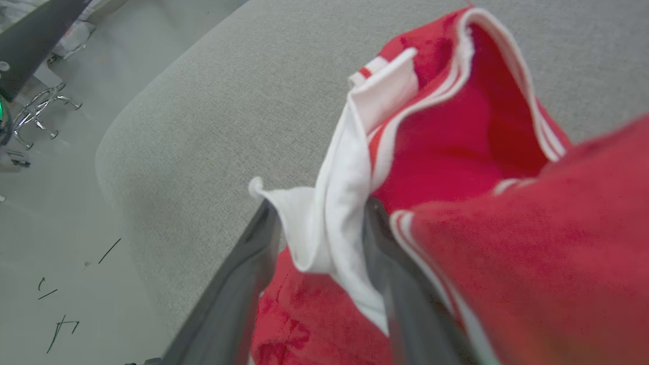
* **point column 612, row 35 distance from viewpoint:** 19.4 centimetres
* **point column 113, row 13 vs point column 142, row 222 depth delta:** 217.2 centimetres
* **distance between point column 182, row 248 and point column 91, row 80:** 208.2 centimetres
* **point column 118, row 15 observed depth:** 234.5 centimetres
